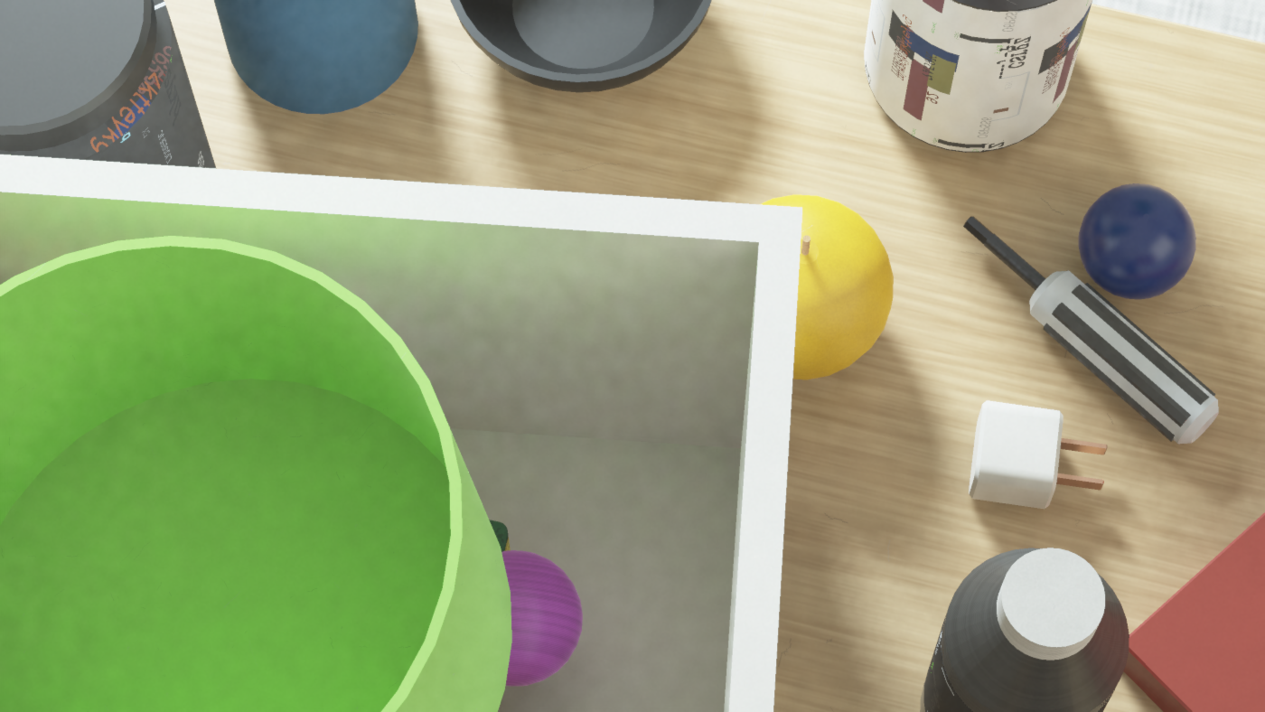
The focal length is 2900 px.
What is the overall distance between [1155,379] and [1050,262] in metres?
0.06

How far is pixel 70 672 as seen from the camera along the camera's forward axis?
0.84 meters

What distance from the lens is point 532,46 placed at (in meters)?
1.04

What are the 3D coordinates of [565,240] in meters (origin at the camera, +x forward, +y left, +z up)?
(0.839, 0.019, 0.033)

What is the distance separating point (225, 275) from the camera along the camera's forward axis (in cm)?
79.4

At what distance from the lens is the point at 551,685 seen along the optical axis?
0.95 m

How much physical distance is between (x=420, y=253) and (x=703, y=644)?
184 millimetres

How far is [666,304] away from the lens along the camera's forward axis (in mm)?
876

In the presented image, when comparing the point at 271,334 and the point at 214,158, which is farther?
the point at 214,158

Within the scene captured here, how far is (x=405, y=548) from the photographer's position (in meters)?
0.84

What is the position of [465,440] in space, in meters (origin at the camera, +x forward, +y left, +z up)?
(0.986, 0.057, -0.029)

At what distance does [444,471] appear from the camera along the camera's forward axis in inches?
33.26

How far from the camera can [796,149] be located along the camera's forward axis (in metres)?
1.03

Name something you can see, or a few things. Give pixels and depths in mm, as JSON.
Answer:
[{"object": "charger", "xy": [1023, 455], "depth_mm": 960}, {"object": "bottle", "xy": [1029, 638], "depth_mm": 834}]

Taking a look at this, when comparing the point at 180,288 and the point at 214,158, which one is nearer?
the point at 180,288

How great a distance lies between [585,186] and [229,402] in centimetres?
20.7

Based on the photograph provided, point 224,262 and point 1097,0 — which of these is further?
point 1097,0

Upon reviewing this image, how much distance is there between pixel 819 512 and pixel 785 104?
0.508ft
